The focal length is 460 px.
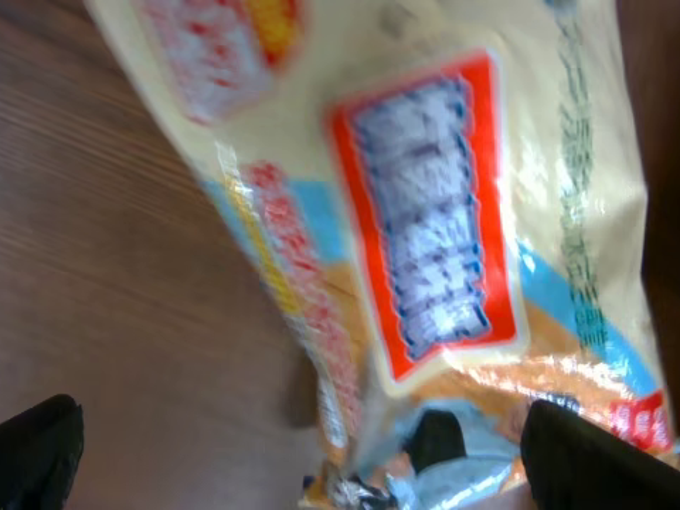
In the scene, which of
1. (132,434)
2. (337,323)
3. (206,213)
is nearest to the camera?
(337,323)

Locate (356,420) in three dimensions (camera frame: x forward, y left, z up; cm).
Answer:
(14.7, -0.5, -5.2)

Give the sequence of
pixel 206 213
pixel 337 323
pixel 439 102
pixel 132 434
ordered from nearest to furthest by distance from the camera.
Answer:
pixel 439 102, pixel 337 323, pixel 206 213, pixel 132 434

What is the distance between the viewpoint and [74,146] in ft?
0.461

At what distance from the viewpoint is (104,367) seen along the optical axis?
0.562 ft

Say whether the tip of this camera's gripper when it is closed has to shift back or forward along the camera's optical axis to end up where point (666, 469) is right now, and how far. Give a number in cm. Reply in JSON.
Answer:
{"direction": "back", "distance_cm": 2.5}

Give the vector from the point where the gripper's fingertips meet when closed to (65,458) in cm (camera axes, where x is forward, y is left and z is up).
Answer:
(-0.9, 4.5, -0.6)

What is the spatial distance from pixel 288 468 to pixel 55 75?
173mm

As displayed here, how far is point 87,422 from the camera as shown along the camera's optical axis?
0.592 ft

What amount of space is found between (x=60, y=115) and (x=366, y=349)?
0.391ft

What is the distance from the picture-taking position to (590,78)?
11.8 centimetres

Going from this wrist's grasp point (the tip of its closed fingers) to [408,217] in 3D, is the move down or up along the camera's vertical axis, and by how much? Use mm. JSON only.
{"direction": "up", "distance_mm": 44}

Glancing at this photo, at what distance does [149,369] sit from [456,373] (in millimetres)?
114

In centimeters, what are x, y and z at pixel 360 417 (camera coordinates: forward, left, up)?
(14.7, -0.6, -5.1)

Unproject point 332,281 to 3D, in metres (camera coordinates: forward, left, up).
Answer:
(0.126, 0.002, -0.007)

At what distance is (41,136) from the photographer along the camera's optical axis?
5.45 inches

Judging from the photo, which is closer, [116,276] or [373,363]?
[373,363]

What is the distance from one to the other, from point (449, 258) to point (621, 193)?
0.051 meters

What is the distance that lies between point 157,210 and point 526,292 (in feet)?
0.391

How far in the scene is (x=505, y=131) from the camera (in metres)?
0.117

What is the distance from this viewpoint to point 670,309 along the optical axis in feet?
0.599

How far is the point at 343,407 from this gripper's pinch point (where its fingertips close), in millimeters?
54

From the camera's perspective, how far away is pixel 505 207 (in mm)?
126

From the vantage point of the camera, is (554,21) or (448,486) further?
(448,486)

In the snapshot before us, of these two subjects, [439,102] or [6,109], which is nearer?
[439,102]

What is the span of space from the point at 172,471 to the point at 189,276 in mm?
94

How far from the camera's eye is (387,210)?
0.119 meters
